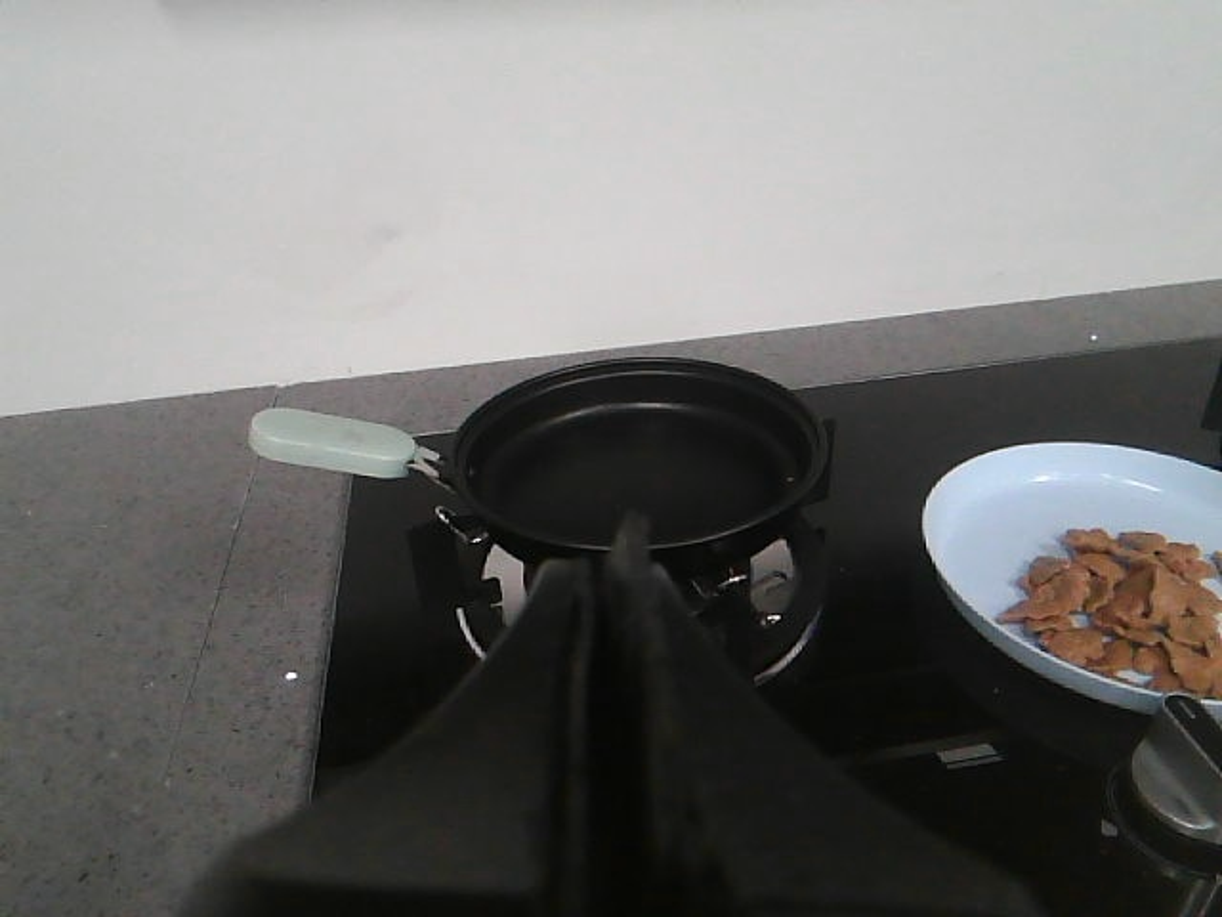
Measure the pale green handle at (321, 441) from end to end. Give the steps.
True size ~ 6.4 cm
Edges: (251, 429), (415, 457)
Size in pixels = sqrt((415 - 251)**2 + (457 - 429)**2) = 166 px
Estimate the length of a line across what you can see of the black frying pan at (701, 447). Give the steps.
True size ~ 21.6 cm
Edges: (293, 463), (825, 463)
Size in pixels = 825 - 293 = 532 px
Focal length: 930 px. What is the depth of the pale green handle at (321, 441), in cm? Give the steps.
Distance = focal length * true size / size in pixels = 930 * 6.4 / 166 = 35.9 cm
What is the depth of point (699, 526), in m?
0.40
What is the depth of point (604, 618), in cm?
11.3
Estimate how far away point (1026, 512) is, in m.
0.48
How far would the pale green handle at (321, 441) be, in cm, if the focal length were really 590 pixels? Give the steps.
Distance = focal length * true size / size in pixels = 590 * 6.4 / 166 = 22.7 cm
